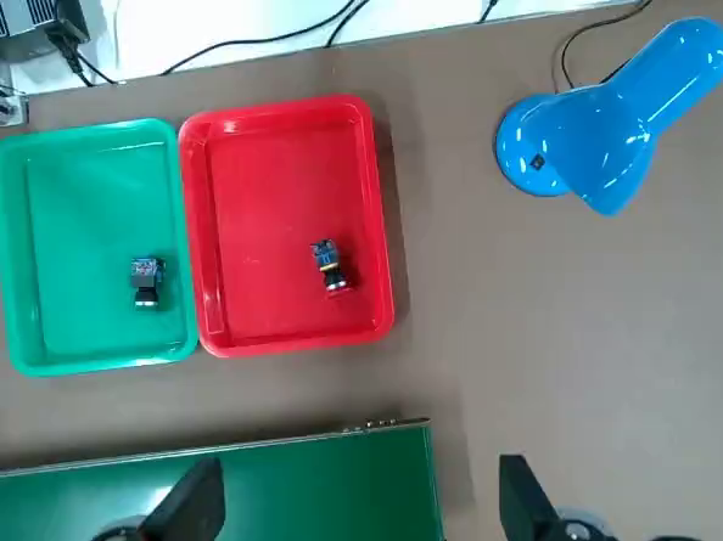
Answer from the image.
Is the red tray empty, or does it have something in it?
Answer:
It has one small object in it.
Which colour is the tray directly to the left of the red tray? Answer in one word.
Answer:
Green
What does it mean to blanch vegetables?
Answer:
Boil briefly, then chill in ice water
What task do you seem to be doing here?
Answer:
You seem to be sorting or moving small objects between the coloured trays, though the exact goal isn't clear.
Is the blue lamp @ (615, 116) left or right of the gripper, and by how much?
Answer:
Right by 6.7 inches
